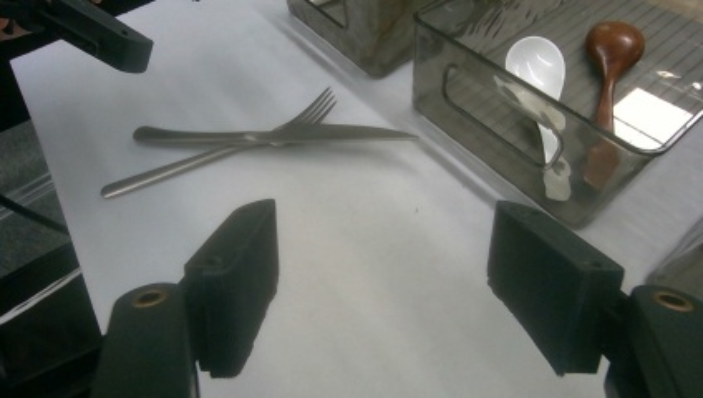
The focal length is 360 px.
What's the straight distance from point x=405, y=40 over to the knife at x=332, y=135? Answer in a sentence. -> It comes to 107 mm.
What's the distance between point x=286, y=367 and point x=393, y=80? Answer in a sentence. -> That's roughly 232 mm.
The knife at x=332, y=135: more than 400 mm from the lens or not? -> no
Estimate depth: point x=25, y=236. Tell me briefly. -> Depth: 1056 mm.
I need the actual distance from point x=528, y=121 to point x=25, y=236, not the on-screen one. Answer in a sentence. -> The distance is about 1358 mm.
Which is nearer to us in this shot, point x=227, y=211 or point x=286, y=367? Tell me briefly. -> Point x=286, y=367.
Guess how far point x=393, y=80 is from the lens. Tell me briefly. -> 305 mm, roughly.
